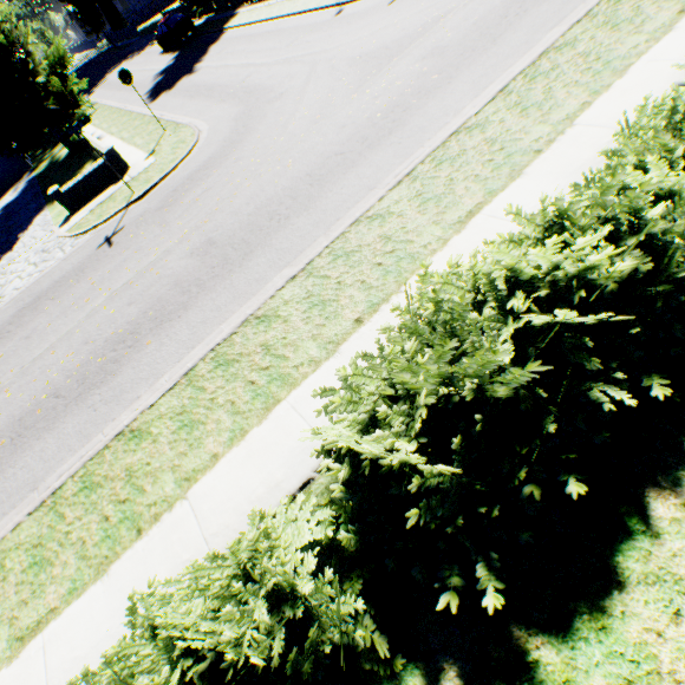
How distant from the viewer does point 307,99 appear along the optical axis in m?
11.8

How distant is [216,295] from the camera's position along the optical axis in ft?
24.4

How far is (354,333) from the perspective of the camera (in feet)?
17.5

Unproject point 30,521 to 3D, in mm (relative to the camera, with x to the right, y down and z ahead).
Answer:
(-4749, 2729, 5587)

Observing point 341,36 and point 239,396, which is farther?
point 341,36

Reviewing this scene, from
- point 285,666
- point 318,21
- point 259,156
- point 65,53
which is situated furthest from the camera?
point 65,53

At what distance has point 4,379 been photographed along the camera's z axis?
8772 millimetres

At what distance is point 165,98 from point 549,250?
77.8 ft

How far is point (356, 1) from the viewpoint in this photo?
1643 cm

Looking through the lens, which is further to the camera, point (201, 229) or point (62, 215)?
point (62, 215)

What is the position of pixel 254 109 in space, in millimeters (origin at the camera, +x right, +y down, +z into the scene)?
(-3068, -8077, 13273)

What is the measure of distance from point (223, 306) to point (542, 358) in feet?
18.1

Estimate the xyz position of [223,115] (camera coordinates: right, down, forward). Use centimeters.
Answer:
(-446, -849, 1430)

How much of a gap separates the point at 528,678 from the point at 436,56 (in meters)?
12.3

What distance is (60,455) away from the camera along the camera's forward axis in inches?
252

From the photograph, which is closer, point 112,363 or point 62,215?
point 112,363

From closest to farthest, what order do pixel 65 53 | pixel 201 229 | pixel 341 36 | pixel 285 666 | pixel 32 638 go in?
pixel 285 666 < pixel 32 638 < pixel 201 229 < pixel 341 36 < pixel 65 53

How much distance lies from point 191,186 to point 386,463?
36.9ft

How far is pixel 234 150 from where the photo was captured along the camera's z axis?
11.7 m

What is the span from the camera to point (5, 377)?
28.9ft

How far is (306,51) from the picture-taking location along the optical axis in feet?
49.1

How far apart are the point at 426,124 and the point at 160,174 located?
9356 mm

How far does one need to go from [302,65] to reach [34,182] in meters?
17.3
